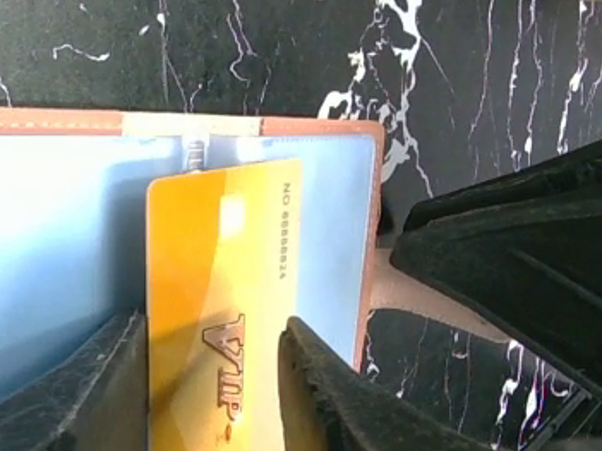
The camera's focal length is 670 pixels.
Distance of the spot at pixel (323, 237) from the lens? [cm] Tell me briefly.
The range from the camera to the spot at pixel (323, 237) is 19.5 cm.
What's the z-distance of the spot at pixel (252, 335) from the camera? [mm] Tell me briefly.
The distance from the camera to the spot at pixel (252, 335) is 166 mm.
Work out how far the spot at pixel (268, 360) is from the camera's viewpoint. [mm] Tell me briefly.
The spot at pixel (268, 360) is at a depth of 174 mm.
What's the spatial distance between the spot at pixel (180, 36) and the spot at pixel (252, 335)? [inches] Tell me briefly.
The distance from the spot at pixel (180, 36) to the spot at pixel (252, 335) is 2.9 in.
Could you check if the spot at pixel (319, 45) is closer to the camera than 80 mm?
no
